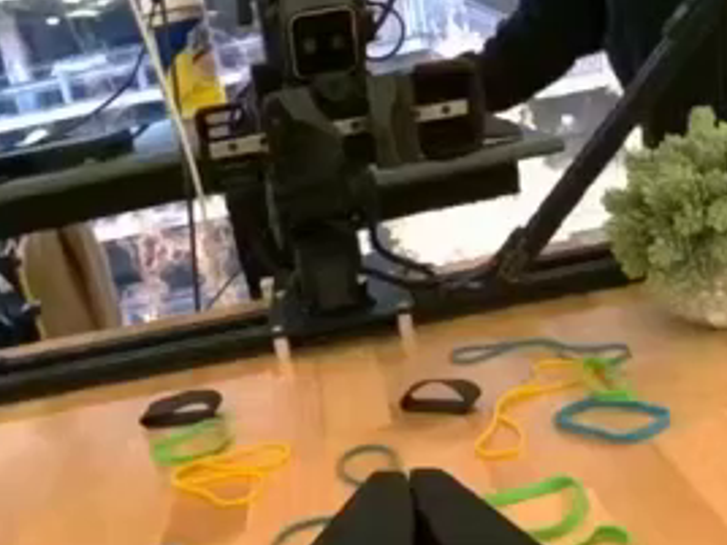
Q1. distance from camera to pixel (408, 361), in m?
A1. 0.69 meters

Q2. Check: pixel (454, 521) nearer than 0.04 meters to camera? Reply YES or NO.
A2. NO

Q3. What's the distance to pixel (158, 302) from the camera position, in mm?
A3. 2953 millimeters

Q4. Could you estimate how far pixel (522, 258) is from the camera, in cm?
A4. 76 centimeters

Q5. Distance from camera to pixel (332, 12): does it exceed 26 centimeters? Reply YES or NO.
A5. YES

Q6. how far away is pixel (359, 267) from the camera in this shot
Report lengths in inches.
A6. 30 inches

